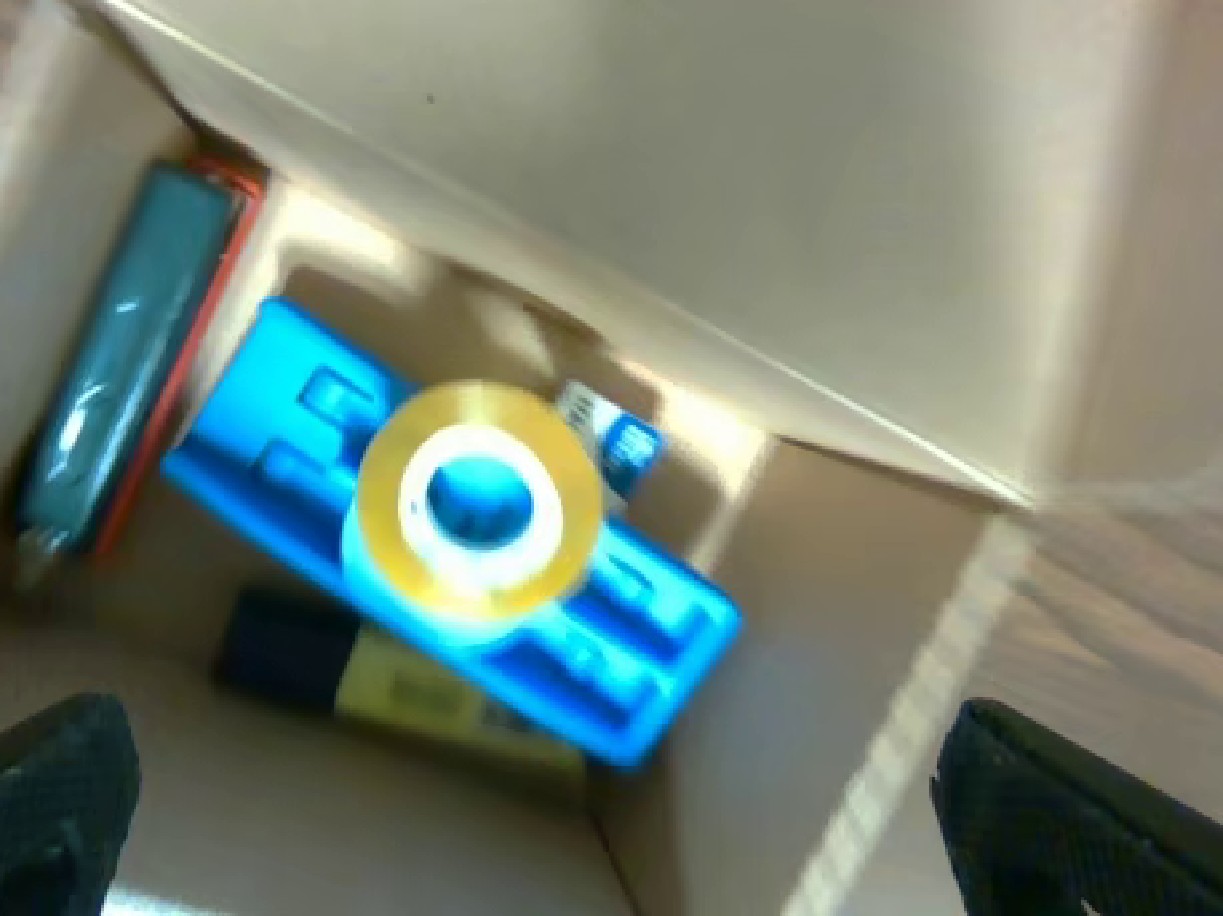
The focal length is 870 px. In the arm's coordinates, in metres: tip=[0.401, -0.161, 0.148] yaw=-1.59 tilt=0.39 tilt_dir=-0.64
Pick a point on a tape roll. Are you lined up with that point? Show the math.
Tape roll: at (479, 479)
Where the gripper would land: (418, 526)
Offset right in the picture ≈ 0.015 m
Offset up in the picture ≈ 0.009 m
Picture right, in the arm's axes = (cos(yaw), sin(yaw)) = (cos(-1.59), sin(-1.59)) = (-0.019, -1.000)
Picture up, in the arm's axes = (-sin(yaw), cos(yaw)) = (1.000, -0.019)
Move = offset right * picture right + offset up * picture up = 0.015 * (-0.019, -1.000) + 0.009 * (1.000, -0.019) = (0.009, -0.015) m
Goal = tip + move = (0.401, -0.161) + (0.009, -0.015) = (0.410, -0.176) m
Distance to move = sqrt(0.009^2 + (-0.015)^2) = 0.017 m
Lined up (within 0.02 m)? 0.017 < 0.02, so yes
